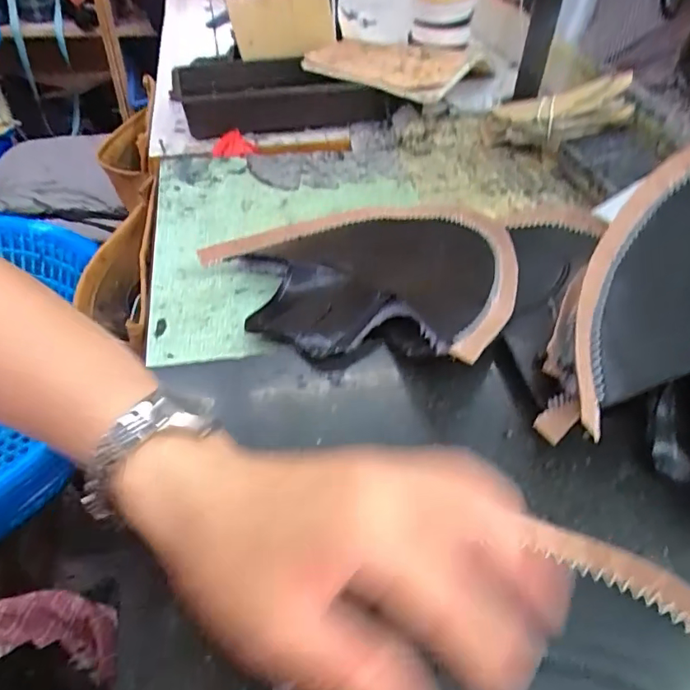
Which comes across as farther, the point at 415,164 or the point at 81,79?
the point at 81,79

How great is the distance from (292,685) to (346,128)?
24.86 inches

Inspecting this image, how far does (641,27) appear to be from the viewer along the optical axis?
98.7 centimetres

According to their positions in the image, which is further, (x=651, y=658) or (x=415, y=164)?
(x=415, y=164)

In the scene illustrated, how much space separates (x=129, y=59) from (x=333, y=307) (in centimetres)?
182.5

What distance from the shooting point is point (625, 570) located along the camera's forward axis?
0.785 feet

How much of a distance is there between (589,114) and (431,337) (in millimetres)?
417

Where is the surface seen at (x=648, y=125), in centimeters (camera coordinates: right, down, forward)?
(33.0, -23.9, 56.8)

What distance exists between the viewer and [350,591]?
162 mm

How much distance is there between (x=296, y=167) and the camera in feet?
1.94

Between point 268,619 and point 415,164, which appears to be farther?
point 415,164

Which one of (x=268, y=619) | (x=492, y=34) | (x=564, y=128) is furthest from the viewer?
(x=492, y=34)

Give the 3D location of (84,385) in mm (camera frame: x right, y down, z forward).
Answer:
(-108, 17, 216)

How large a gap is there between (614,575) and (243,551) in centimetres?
17.7

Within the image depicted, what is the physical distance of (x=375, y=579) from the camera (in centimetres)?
16.3

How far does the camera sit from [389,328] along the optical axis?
362mm

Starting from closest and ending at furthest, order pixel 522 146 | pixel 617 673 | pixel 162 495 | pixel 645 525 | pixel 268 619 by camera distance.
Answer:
pixel 268 619 < pixel 162 495 < pixel 617 673 < pixel 645 525 < pixel 522 146

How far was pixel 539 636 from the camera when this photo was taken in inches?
6.94

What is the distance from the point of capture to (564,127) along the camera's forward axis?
579 mm

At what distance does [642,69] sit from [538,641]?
1224mm

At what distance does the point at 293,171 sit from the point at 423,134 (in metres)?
0.19

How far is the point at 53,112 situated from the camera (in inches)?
71.55

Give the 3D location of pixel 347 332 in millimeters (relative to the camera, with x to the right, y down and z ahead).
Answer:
(2, -8, 347)
